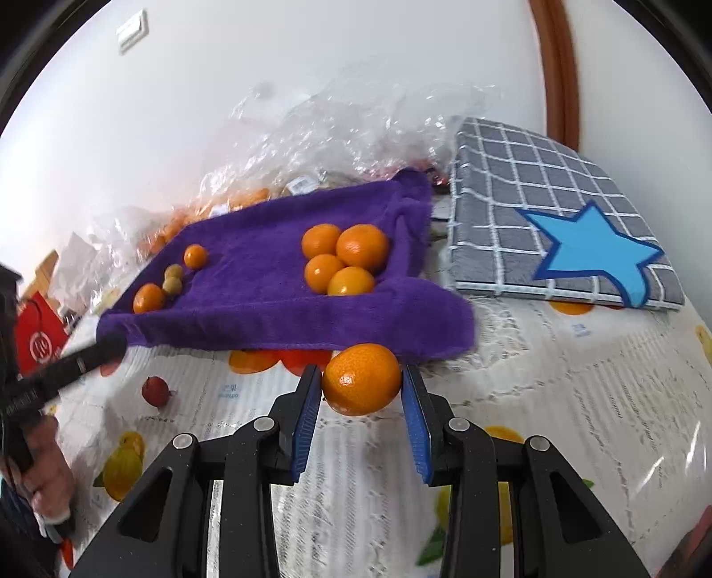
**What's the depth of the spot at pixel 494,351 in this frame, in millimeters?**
151 mm

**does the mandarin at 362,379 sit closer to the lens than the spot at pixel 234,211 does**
yes

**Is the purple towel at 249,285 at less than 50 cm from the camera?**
yes

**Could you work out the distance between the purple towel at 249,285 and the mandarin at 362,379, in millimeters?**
185 mm

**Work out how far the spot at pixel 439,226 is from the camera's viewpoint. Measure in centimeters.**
27.8 cm

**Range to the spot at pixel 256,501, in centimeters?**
4.9 cm

